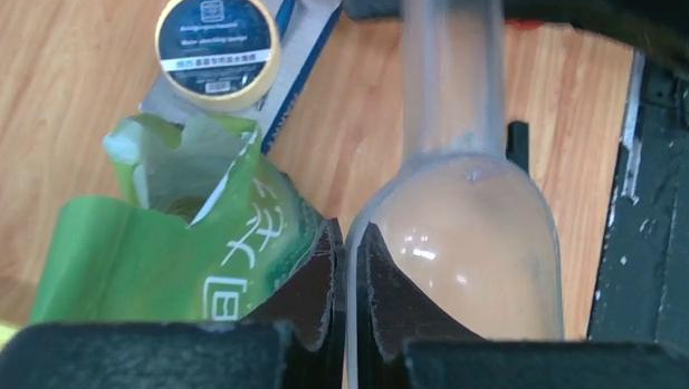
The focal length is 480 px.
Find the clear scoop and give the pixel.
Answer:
(463, 263)

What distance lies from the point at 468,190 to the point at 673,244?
1.480ft

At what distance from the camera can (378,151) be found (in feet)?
1.557

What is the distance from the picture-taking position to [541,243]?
141mm

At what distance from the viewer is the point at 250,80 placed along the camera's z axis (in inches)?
15.78

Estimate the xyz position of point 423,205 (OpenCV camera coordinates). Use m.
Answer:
(0.022, 0.003, 0.132)

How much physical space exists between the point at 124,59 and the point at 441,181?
443 mm

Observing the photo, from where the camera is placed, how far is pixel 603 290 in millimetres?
463

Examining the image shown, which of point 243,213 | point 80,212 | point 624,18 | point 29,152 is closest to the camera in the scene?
point 624,18

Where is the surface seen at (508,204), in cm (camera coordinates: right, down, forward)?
(4.6, 0.3, 13.5)

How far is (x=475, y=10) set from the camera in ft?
0.419

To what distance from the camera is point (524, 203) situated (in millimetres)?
135

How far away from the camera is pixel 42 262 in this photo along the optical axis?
0.445 m

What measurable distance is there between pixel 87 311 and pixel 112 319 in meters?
0.016

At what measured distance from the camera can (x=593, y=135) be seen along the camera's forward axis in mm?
487

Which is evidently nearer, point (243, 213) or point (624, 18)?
point (624, 18)

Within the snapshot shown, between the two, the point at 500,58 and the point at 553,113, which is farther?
the point at 553,113
